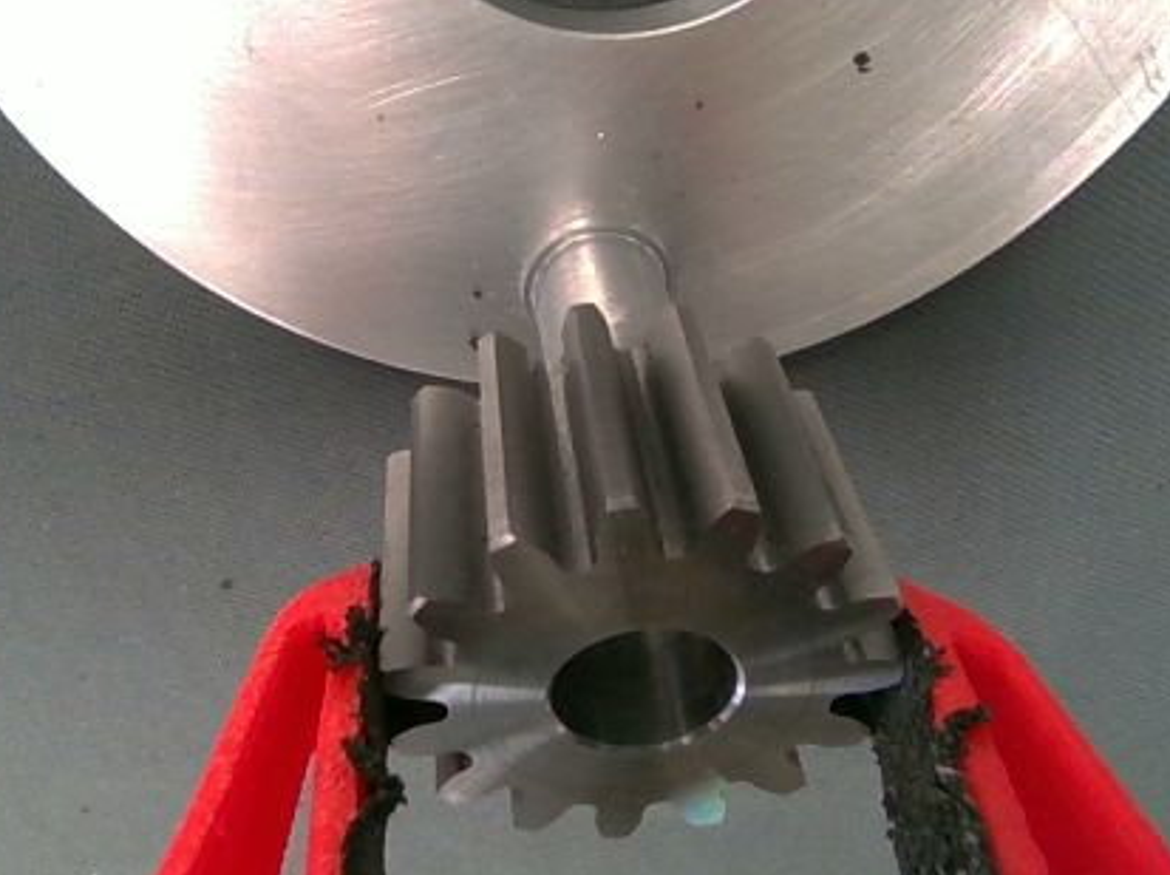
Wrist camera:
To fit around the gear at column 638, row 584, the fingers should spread 0.038 m.
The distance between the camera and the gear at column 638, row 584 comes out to 0.078 m.
